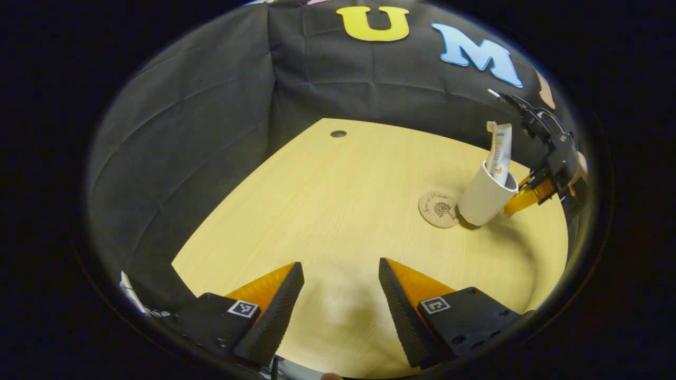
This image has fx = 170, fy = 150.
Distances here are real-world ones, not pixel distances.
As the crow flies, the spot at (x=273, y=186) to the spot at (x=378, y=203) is 25 centimeters.
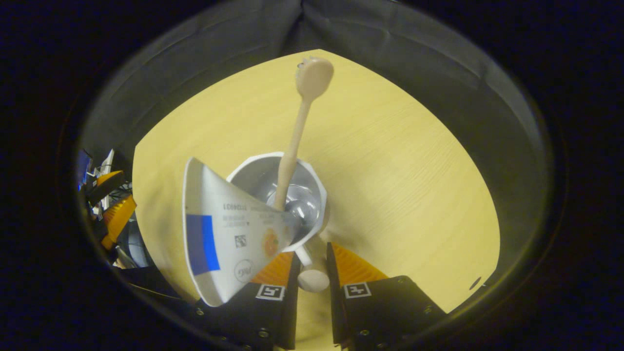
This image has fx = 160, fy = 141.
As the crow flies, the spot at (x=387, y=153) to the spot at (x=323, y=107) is 15 centimeters.
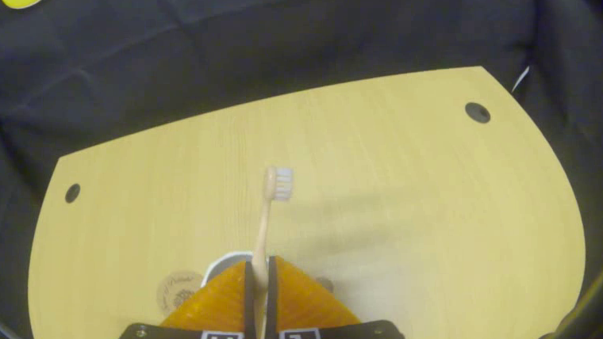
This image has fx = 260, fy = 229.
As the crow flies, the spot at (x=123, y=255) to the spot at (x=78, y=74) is 54 centimeters.
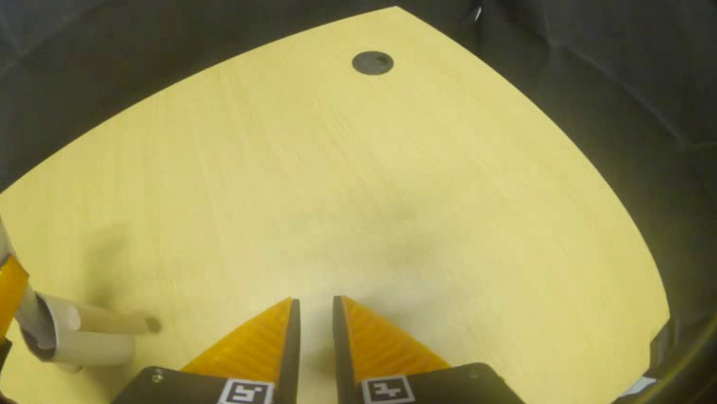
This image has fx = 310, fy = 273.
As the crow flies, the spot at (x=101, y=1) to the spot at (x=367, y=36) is 46 centimeters.
